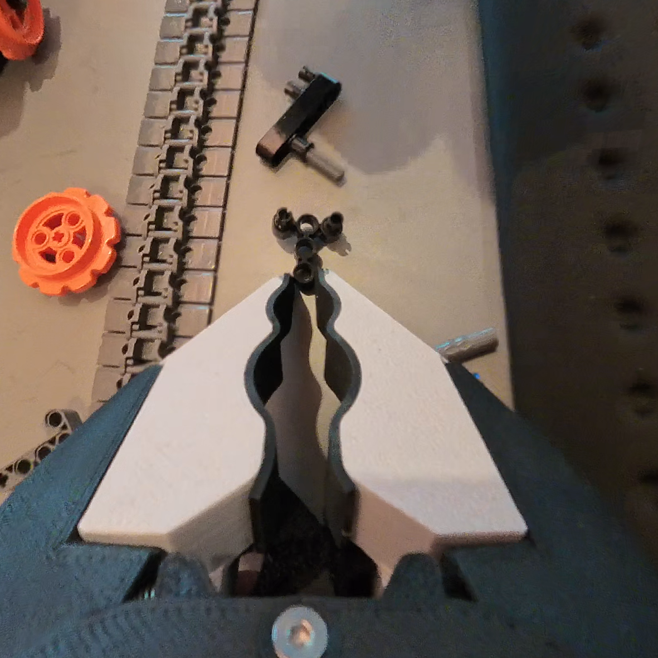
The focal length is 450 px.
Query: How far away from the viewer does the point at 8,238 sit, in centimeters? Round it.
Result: 17 centimeters.
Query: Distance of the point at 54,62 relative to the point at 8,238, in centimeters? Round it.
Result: 8 centimeters.
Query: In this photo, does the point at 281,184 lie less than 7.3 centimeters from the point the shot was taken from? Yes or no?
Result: No.
